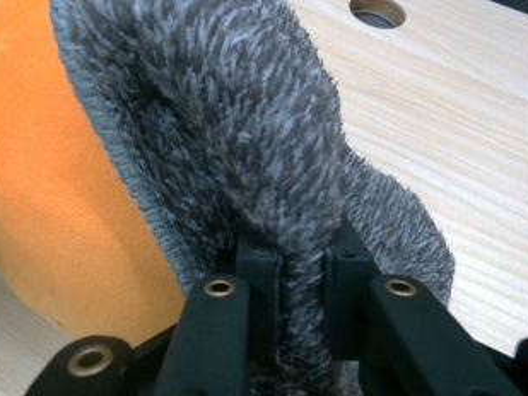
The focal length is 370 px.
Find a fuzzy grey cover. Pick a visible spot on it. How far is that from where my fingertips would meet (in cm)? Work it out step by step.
Where the fingertips would meet: pixel (285, 226), depth ≈ 11.2 cm
Fuzzy grey cover: pixel (204, 87), depth ≈ 7.2 cm
Ahead = object depth - fingertip depth = 7.2 - 11.2 = -4.0 cm
Right of the fingertips ≈ -1.9 cm
Down from the fingertips ≈ -2.9 cm
Total distance = sqrt(ahead^2 + right^2 + down^2) = sqrt((-4.0)^2 + (-1.9)^2 + (-2.9)^2) = 5.3 cm
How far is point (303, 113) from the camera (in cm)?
7.6
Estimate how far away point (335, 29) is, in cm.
30.2
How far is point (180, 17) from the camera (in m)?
0.070
